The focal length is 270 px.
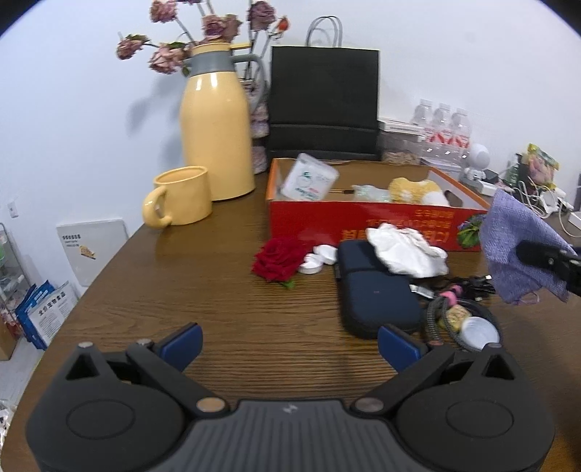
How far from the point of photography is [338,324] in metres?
0.243

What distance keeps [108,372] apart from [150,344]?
1.27 inches

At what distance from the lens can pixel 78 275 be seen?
38.69 inches

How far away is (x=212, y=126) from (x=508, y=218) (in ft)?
1.501

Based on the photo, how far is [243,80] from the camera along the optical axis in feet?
1.658

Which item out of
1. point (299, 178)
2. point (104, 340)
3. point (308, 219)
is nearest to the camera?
point (104, 340)

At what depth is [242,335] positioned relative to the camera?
0.765 ft

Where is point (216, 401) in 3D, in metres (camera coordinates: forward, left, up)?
(0.061, 0.019, -0.036)

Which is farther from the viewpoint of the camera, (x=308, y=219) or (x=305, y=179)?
(x=305, y=179)

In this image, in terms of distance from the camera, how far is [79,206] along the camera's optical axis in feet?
2.620

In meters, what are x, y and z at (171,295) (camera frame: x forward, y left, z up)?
(0.277, 0.133, -0.037)

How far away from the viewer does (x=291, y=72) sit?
1.655 ft

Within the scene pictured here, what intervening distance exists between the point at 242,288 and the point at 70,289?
1.288 meters

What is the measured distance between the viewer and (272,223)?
12.43 inches

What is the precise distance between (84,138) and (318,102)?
2.591ft

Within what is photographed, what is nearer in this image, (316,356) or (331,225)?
(316,356)

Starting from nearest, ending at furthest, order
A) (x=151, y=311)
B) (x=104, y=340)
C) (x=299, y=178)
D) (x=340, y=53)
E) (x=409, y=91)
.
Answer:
(x=104, y=340) < (x=151, y=311) < (x=299, y=178) < (x=340, y=53) < (x=409, y=91)

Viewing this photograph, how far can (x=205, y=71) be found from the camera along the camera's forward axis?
1.247 feet

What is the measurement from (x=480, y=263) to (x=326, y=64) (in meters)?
0.518

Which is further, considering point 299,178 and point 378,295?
point 299,178

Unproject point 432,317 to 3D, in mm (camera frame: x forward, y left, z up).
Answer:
(220, -130, -50)

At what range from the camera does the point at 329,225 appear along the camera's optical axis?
0.317 meters

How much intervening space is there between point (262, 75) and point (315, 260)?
0.373 metres
